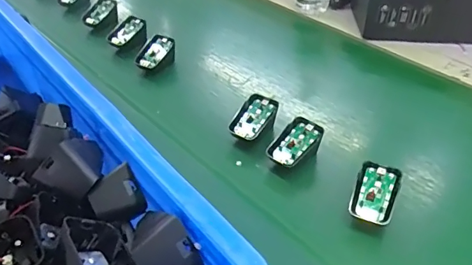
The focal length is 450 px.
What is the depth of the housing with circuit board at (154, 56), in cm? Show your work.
Edge pixels: (142, 69), (173, 38)
Actual size ≈ 7.1 cm
Size in pixels = √((173 - 142)² + (69 - 38)²) = 44 px
Depth = focal length · actual size / size in pixels = 450 · 7.1 / 44 = 72.6 cm
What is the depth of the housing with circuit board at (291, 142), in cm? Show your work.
Edge pixels: (315, 123), (278, 164)
Actual size ≈ 6.9 cm
Size in pixels = √((315 - 278)² + (164 - 123)²) = 55 px
Depth = focal length · actual size / size in pixels = 450 · 6.9 / 55 = 56.5 cm
